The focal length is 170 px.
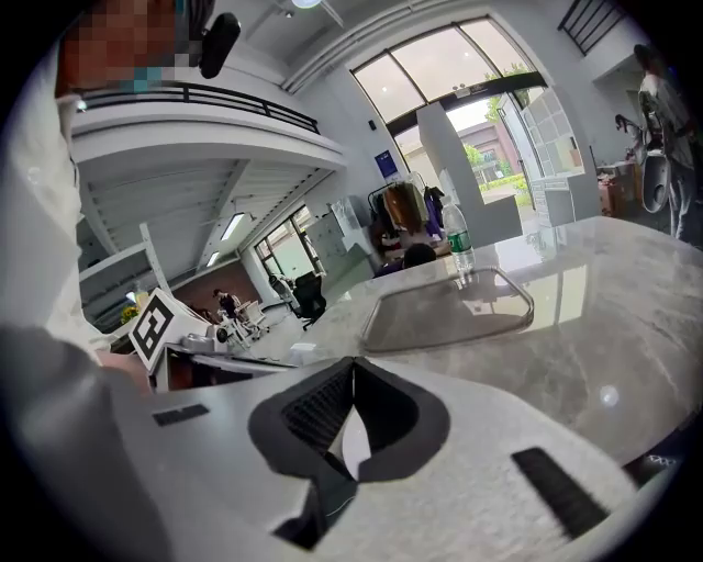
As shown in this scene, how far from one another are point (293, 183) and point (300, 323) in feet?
9.62

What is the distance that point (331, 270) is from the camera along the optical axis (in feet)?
11.21

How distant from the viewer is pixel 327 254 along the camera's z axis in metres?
3.31

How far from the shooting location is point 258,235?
14.696 feet

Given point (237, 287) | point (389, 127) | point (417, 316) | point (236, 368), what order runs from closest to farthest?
point (236, 368), point (417, 316), point (389, 127), point (237, 287)

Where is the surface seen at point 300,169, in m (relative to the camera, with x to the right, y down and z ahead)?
(-1.016, -2.047, 2.717)

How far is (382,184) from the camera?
266.3 cm

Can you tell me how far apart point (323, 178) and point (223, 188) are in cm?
189.2

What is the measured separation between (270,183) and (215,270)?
339.0 centimetres

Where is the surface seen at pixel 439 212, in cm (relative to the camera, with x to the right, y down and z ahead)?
(131.3, -100.7, 228.0)

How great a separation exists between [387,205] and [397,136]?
1555 mm

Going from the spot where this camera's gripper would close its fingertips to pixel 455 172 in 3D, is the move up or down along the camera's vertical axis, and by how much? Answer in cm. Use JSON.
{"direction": "up", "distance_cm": 102.9}

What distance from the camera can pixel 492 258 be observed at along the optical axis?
0.41 m

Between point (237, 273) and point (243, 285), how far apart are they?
0.43 metres

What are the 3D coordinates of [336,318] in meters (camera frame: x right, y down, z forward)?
(-0.058, 0.134, 0.530)

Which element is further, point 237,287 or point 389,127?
point 237,287

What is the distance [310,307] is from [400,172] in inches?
104.52

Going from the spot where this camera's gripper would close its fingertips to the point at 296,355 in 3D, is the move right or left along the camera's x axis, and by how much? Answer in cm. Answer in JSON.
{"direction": "left", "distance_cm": 15.4}

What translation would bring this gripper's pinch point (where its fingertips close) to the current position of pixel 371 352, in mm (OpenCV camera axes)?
(42, 99, 210)

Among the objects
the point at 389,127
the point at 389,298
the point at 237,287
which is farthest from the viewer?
the point at 237,287

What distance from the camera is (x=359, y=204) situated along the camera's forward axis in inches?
114.15

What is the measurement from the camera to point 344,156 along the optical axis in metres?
2.74

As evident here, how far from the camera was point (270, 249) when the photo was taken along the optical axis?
4650 mm

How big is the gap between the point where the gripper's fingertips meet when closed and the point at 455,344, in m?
0.23

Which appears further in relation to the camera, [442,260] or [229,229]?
[229,229]

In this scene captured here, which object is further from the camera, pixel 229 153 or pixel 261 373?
pixel 229 153

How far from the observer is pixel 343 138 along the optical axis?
2592mm
